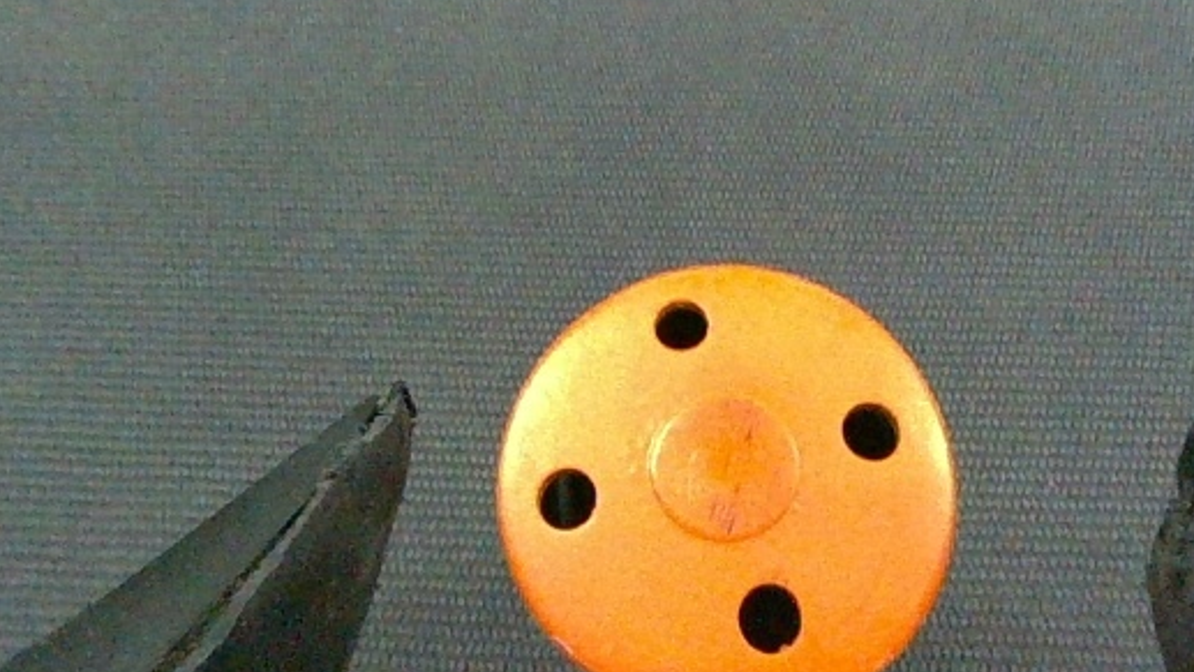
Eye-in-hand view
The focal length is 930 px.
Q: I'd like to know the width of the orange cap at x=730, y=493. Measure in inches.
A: Around 1.7 inches.
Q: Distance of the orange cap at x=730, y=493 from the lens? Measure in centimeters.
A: Around 8.8 centimeters.
